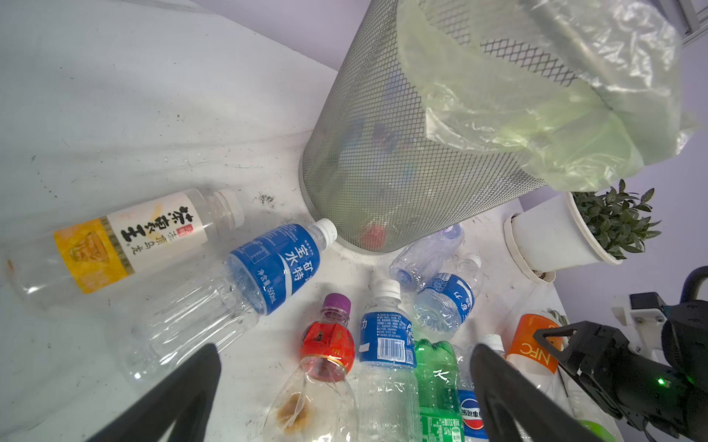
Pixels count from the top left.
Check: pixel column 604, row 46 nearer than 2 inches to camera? No
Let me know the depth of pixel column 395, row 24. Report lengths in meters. Approximately 0.171 meters.
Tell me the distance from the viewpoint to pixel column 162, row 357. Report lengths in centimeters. Somewhere near 21.2 centimeters.
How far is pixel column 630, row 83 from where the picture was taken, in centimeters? Around 11.0 centimeters.
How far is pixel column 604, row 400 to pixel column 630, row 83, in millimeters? Best guess: 370 millimeters.
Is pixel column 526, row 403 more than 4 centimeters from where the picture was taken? Yes
